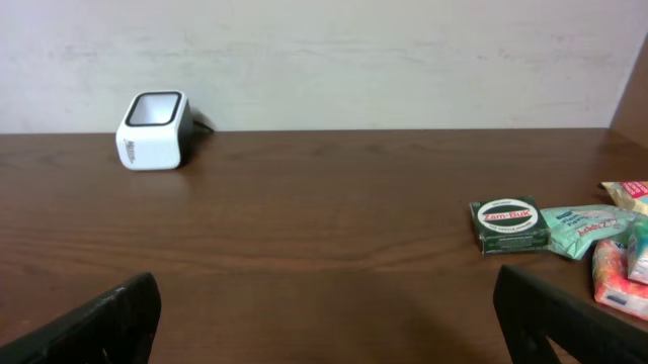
Along the viewing direction, how far away is the point at (72,187)? A rough figure will do.
about 18 inches
The point at (332,247) and the point at (393,104): which is further from the camera?
the point at (393,104)
distance from camera to the point at (247,135)? A rough figure will do.
about 24 inches
What depth does the camera see the point at (136,219) at? A rough figure will do.
about 16 inches
How far off is the point at (568,200) from whoever took this picture? A rough figure will do.
about 17 inches
I'm checking: the point at (123,43) further than 44 inches from the camera? Yes or no?
no
What distance is there between the point at (393,104) and the point at (136,219)? A rough figure will do.
about 18 inches
